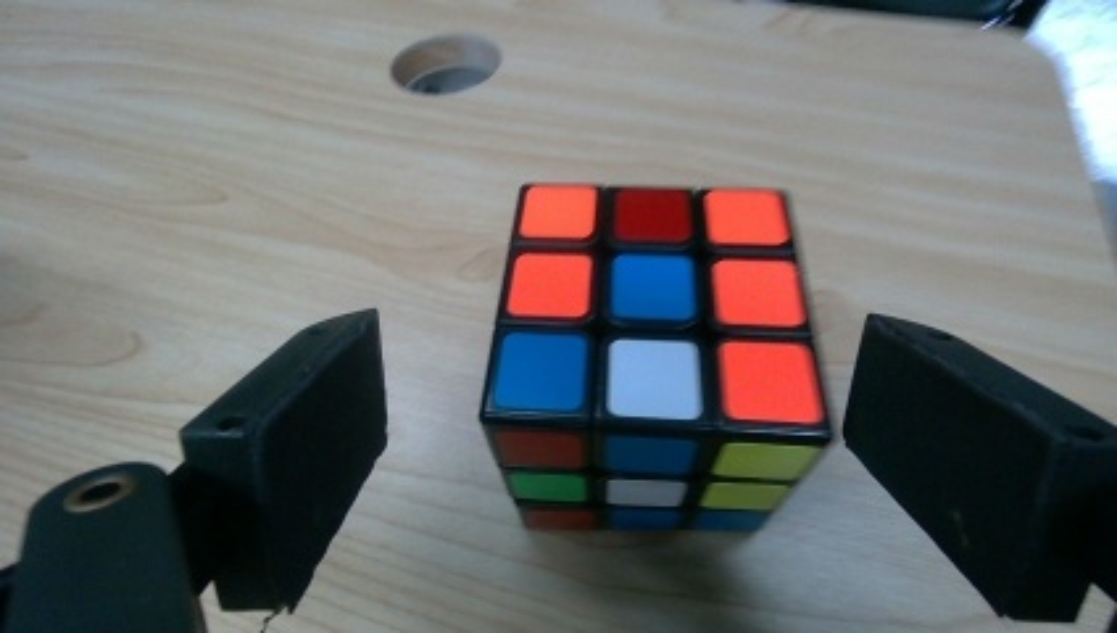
What width must the gripper clear to close on the cube? Answer in centimetres. Roughly is fine. -> 5
Give me the depth of the cube. Answer in centimetres. Roughly is fine. -> 8
